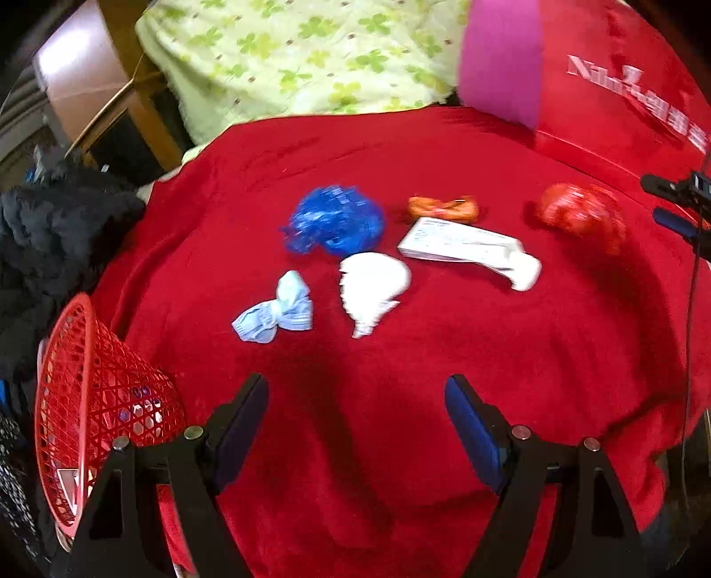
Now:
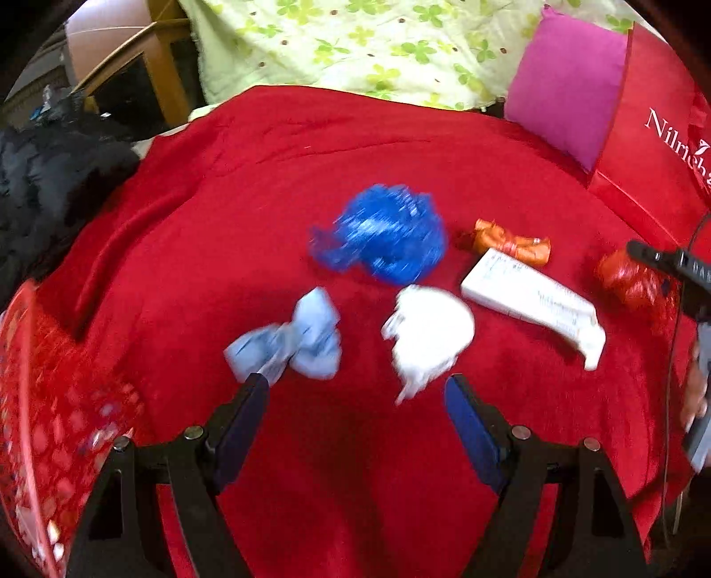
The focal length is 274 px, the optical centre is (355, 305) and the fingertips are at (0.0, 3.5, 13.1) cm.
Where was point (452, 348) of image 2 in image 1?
[387, 291]
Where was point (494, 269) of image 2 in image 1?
[424, 230]
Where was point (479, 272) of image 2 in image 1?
[412, 235]
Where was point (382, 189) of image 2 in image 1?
[319, 190]
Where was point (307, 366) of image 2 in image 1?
[288, 325]
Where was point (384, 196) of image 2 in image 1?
[319, 194]
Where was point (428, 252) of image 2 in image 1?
[362, 228]
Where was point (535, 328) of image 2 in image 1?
[468, 267]
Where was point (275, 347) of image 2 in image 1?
[265, 316]
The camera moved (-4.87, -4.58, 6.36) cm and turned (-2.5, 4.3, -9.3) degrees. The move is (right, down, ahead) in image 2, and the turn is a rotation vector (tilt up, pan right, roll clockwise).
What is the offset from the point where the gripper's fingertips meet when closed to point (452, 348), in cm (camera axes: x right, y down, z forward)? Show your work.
Same point in image 1: (387, 291)
Lens distortion: small
Corrected for the turn = (387, 291) rotated by (2.5, -4.3, 9.3) degrees = (369, 283)
Parallax in x = 369 − 452 = -83 px
Pixels from centre = 369 − 355 = 14 px
Depth = (focal length × move right − pixels from centre × move ahead) / parallax = (274 × (-4.87) − 14 × 6.36) / (-83) = (-1334.38 − 89.04) / (-83) = -1423.42 / (-83) = 17.1 cm
Right of the camera ≈ 6.4 cm
Down from the camera ≈ 2.9 cm
From the fingertips = (right, down, depth) − fingertips = (6.4, 2.9, 17.1) − (0.0, 3.5, 13.1) = (6.4, -0.6, 4.0) cm
Between the fingers? no
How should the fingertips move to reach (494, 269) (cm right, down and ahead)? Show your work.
Same point in image 1: (424, 230)
Lens distortion: too large to triangulate
Depth ≈ 19.1 cm
Right of the camera ≈ 10.8 cm
Down from the camera ≈ -2.8 cm
From the fingertips = (right, down, depth) − fingertips = (10.8, -2.8, 19.1) − (0.0, 3.5, 13.1) = (10.8, -6.3, 6.0) cm
Between the fingers? no
